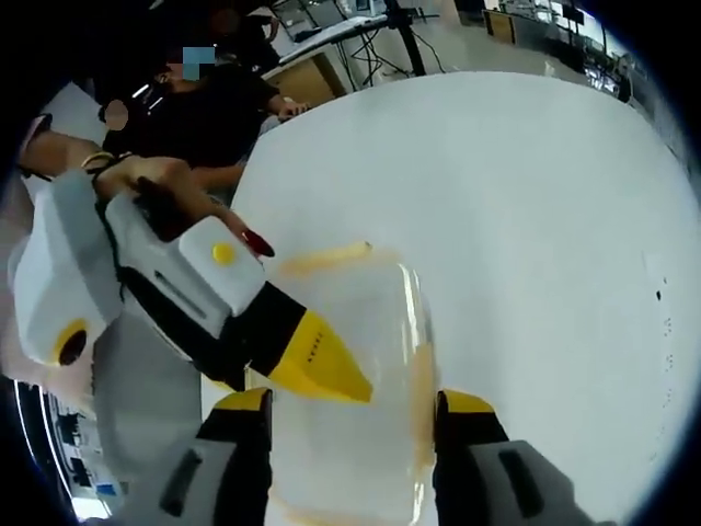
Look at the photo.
Camera-wise, the spot at pixel 310,366 or the spot at pixel 491,145, which is closer?
Answer:
the spot at pixel 310,366
Camera-wise, the spot at pixel 367,420 or the spot at pixel 378,298, which is closer?
Answer:
the spot at pixel 367,420
Camera-wise, the spot at pixel 349,267 or the spot at pixel 370,121, which is closer?
Answer:
the spot at pixel 349,267
